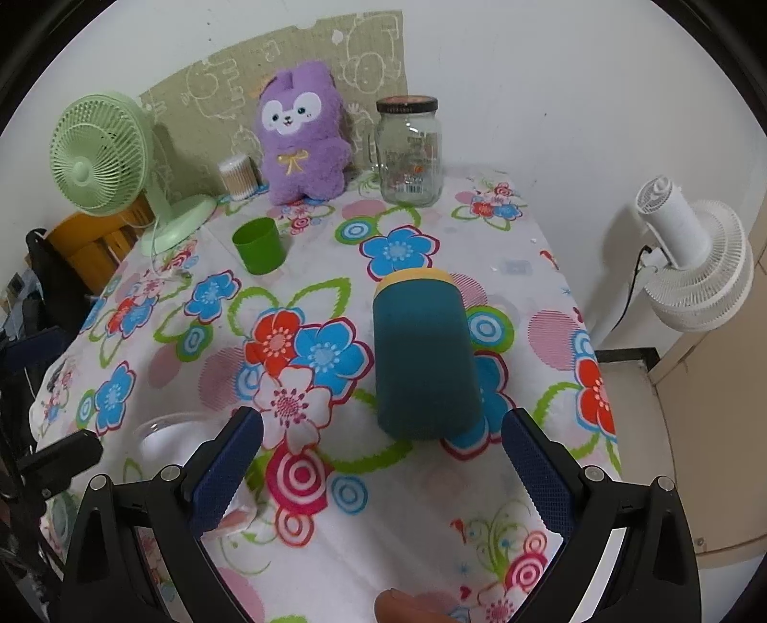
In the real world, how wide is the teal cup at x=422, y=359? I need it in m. 0.063 meters
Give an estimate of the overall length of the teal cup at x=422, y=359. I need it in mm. Around 117 millimeters long.
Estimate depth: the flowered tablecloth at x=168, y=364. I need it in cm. Somewhere near 24.6 centimeters.
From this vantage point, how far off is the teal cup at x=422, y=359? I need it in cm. I'd estimate 16.9 centimeters.
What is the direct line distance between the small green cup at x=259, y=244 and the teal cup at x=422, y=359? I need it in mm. Approximately 216 millimeters.
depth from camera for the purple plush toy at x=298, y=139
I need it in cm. It's roughly 32.9 centimeters from the lens.
